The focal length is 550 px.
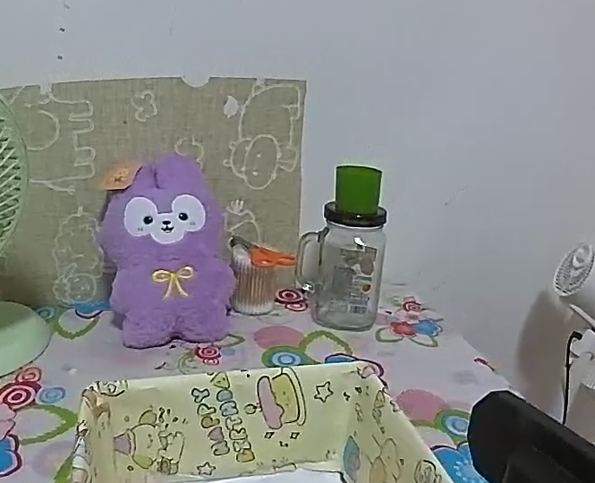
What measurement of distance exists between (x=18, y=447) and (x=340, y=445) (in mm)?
267

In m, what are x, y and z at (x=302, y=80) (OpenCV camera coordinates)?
(0.011, -0.208, 0.693)

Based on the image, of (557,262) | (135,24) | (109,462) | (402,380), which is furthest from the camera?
(557,262)

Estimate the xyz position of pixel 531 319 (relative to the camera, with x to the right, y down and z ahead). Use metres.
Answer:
(0.429, 0.126, 0.936)

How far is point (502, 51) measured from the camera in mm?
763

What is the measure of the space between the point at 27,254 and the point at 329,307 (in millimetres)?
386

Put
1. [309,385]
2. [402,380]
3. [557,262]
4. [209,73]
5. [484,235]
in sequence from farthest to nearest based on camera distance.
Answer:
[557,262], [484,235], [209,73], [402,380], [309,385]

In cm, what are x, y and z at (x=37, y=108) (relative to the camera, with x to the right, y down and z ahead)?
(-30.4, -17.1, 59.8)

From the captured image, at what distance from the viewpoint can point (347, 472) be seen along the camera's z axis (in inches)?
14.73

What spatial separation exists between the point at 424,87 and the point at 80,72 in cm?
45.3

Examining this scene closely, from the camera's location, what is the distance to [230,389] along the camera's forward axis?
0.352 metres

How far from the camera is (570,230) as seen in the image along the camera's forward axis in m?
0.904

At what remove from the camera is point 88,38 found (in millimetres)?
594

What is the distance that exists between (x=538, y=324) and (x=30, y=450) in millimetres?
869

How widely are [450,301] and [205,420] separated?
603 millimetres

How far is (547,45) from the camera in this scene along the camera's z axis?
783mm

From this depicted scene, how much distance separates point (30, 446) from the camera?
0.396m

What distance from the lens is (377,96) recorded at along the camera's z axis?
0.729m

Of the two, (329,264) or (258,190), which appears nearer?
(329,264)

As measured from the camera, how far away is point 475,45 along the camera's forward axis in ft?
2.456

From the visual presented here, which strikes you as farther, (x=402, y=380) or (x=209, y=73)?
(x=209, y=73)

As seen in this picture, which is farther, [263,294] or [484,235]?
[484,235]

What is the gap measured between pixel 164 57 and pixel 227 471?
1.593 ft
